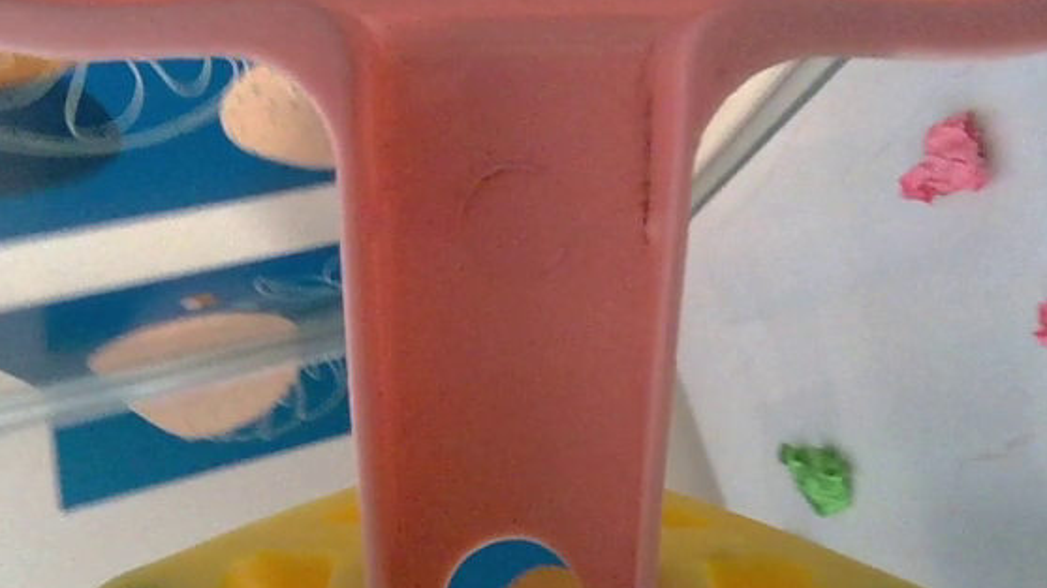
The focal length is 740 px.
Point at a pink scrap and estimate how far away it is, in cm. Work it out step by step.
Position in the image: (952, 168)
Opposite edges: (932, 127), (948, 193)
Span in the image = √((948 - 932)² + (193 - 127)²) = 68 px
Physical span ≈ 4.3 cm
Distance = focal length × physical span / span in the image = 740 × 4.3 / 68 = 46.8 cm
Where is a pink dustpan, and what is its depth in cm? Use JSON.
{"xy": [504, 98], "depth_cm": 5.8}
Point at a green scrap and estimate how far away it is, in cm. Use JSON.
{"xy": [822, 472], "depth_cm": 65.4}
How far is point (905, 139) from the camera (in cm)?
50.7
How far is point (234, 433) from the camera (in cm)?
88.1
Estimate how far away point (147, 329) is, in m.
0.771
